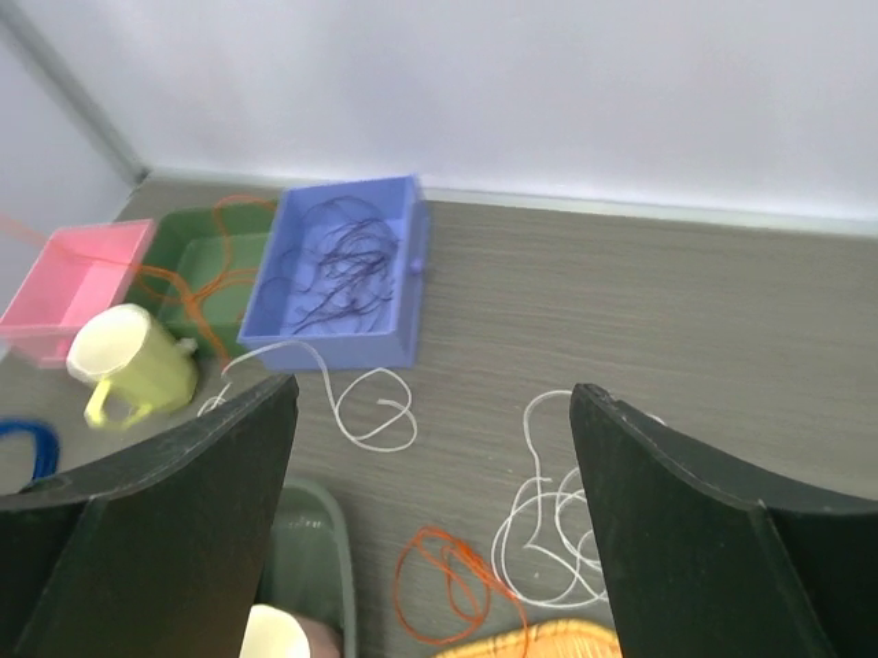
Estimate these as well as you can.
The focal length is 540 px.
<question>From the wrist camera, does the wicker tray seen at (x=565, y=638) show up left or right of the gripper? Answer in a sentence.</question>
<answer>Measured against the claw, the wicker tray lies right.</answer>
